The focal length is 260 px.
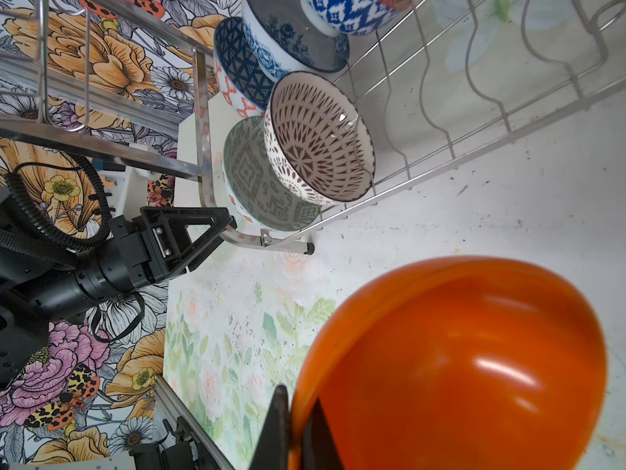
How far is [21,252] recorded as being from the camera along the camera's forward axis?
0.19 meters

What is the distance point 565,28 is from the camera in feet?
0.70

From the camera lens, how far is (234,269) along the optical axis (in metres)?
0.50

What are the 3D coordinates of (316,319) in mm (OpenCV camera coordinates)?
(4, 108, 349)

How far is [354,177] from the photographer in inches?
10.30

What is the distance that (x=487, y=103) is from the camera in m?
0.24

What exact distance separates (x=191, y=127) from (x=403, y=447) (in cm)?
77.8

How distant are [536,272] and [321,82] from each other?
22.2cm

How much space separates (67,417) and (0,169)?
586 mm

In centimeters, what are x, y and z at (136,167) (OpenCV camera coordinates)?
(-17.7, -6.2, 25.3)

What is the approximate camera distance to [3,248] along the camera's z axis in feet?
0.60

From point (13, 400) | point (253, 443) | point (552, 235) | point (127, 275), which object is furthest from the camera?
point (13, 400)

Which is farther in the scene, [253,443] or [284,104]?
[253,443]

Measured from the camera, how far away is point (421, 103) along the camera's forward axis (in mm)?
280

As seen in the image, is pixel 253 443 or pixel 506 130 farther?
pixel 253 443

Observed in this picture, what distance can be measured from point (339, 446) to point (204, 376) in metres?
0.56

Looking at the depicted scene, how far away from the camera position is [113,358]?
0.69 meters
